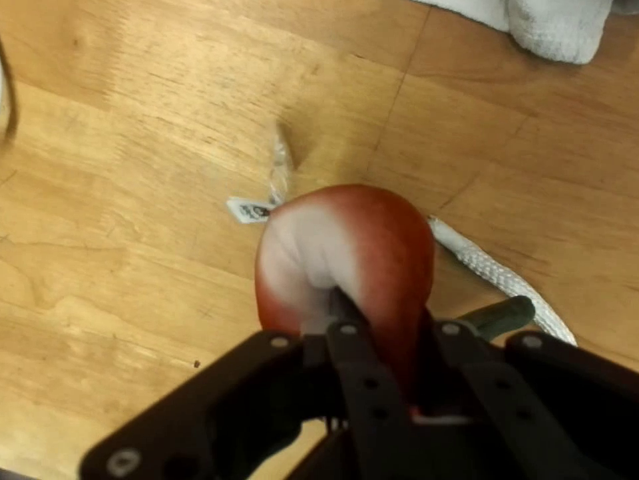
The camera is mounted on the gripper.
I need the actual distance from the white towel at <557, 30> to pixel <117, 39>, not the on-screen one. Report lengths in inches. Answer: Straight line: 9.5 inches.
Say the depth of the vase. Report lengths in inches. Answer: There isn't a vase in this view.
Camera distance of pixel <195, 219>? Report lengths in inches. Answer: I'd say 12.2 inches.
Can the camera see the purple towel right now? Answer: No.
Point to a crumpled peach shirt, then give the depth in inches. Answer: I can't find the crumpled peach shirt in this picture.
